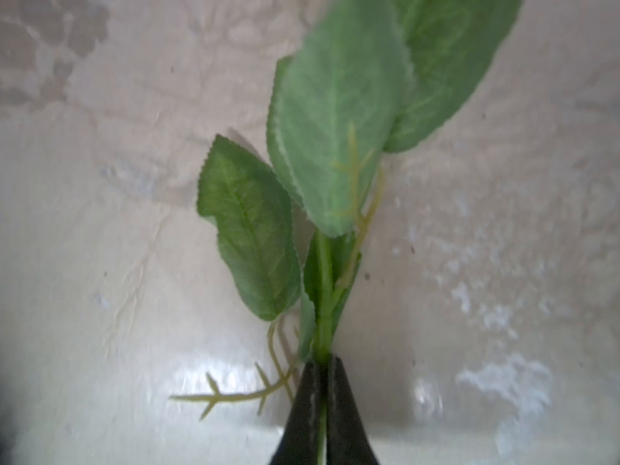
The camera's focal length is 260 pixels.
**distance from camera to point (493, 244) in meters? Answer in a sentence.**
From the lens, point (493, 244) is about 0.090 meters away.

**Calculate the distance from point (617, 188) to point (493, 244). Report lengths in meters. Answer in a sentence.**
The 3D distance between point (617, 188) and point (493, 244) comes to 0.045 meters.

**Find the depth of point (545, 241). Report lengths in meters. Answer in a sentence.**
From the viewpoint of this photo, point (545, 241) is 0.088 meters away.

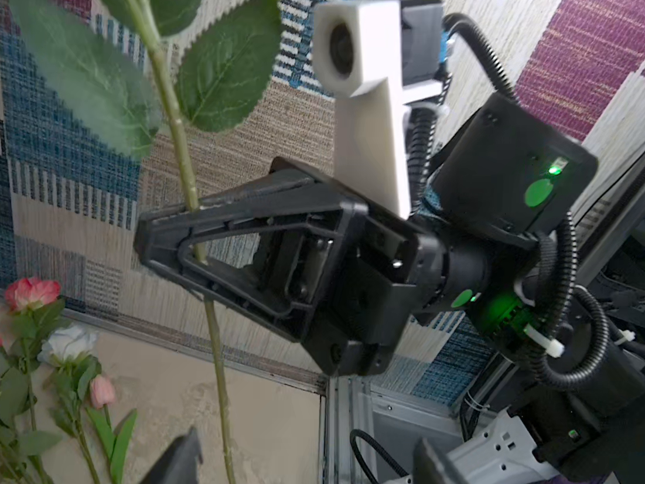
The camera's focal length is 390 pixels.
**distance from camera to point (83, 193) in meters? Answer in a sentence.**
From the lens, point (83, 193) is about 0.644 meters away.

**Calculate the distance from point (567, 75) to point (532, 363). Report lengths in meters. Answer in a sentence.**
The 3D distance between point (567, 75) and point (532, 363) comes to 0.426 meters.

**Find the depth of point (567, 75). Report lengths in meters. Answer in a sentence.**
From the viewpoint of this photo, point (567, 75) is 0.524 meters away.

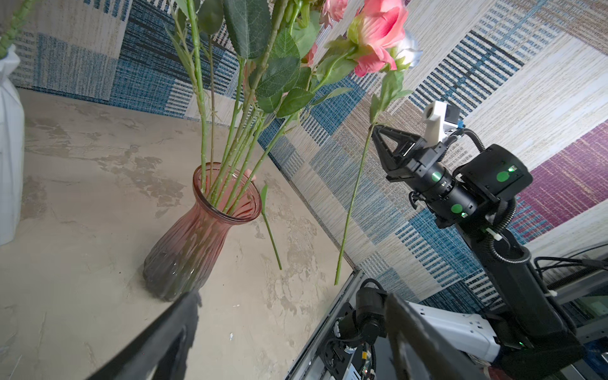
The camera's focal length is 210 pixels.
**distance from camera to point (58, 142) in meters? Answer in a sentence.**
From the lens, point (58, 142) is about 0.405 meters away.

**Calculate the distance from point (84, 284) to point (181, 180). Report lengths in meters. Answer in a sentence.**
The 3D distance between point (84, 284) and point (181, 180) comes to 0.278 meters.

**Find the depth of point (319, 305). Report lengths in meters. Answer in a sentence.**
From the viewpoint of this photo, point (319, 305) is 0.556 meters away.

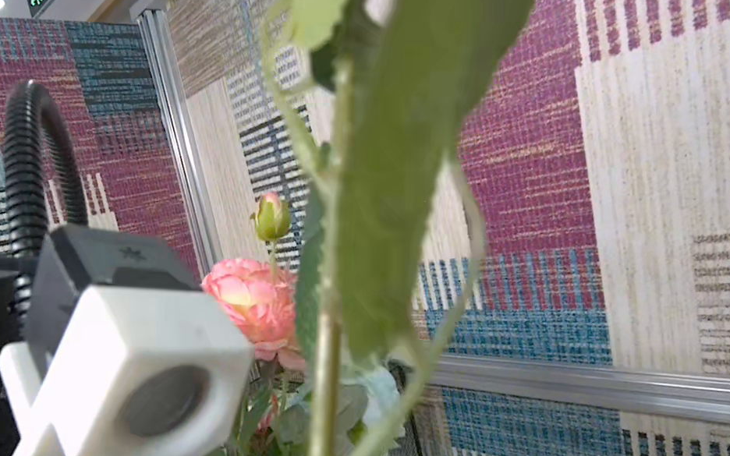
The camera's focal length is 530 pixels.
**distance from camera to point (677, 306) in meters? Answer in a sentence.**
From the lens, point (677, 306) is about 0.525 meters away.

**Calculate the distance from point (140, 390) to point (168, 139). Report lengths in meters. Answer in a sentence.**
The 3D distance between point (140, 390) and point (168, 139) comes to 0.900 meters.

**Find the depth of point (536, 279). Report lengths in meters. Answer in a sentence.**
From the viewpoint of this photo, point (536, 279) is 0.598 meters away.

